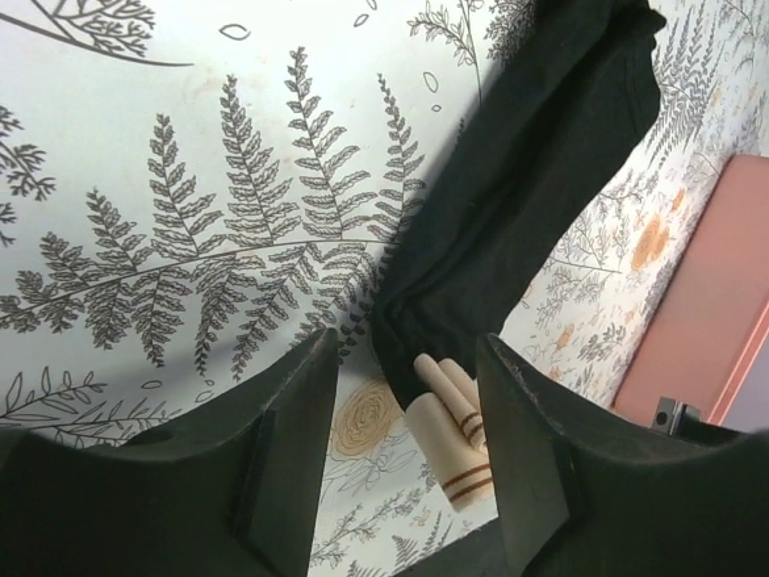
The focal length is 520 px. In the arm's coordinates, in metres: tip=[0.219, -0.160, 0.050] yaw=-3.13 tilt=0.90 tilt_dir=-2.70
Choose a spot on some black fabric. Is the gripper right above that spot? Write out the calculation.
Black fabric: pixel (573, 103)
Spot straight below the gripper: (330, 303)
Gap right in the picture ≈ 0.109 m
Gap up in the picture ≈ 0.049 m
Picture right, in the arm's axes = (cos(yaw), sin(yaw)) = (cos(-3.13), sin(-3.13)) = (-1.000, -0.012)
Picture up, in the arm's axes = (-sin(yaw), cos(yaw)) = (0.012, -1.000)
Move = gap right × picture right + gap up × picture up = 0.109 × (-1.000, -0.012) + 0.049 × (0.012, -1.000) = (-0.108, -0.050) m
Target = tip + move = (0.219, -0.160) + (-0.108, -0.050) = (0.111, -0.210) m
Length of the move = √((-0.108)² + (-0.050)²) = 0.119 m
Lined up (within 0.02 m)? 0.119 ≥ 0.02, so no
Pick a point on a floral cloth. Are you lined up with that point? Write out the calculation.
Floral cloth: pixel (226, 132)
Spot straight below the gripper: (330, 303)
Gap right in the picture ≈ -0.025 m
Gap up in the picture ≈ 0.060 m
Picture right, in the arm's axes = (cos(yaw), sin(yaw)) = (cos(-3.13), sin(-3.13)) = (-1.000, -0.012)
Picture up, in the arm's axes = (-sin(yaw), cos(yaw)) = (0.012, -1.000)
Move = gap right × picture right + gap up × picture up = -0.025 × (-1.000, -0.012) + 0.060 × (0.012, -1.000) = (0.026, -0.060) m
Target = tip + move = (0.219, -0.160) + (0.026, -0.060) = (0.245, -0.220) m
Length of the move = √(0.026² + (-0.060)²) = 0.065 m
Lined up (within 0.02 m)? 0.065 ≥ 0.02, so no
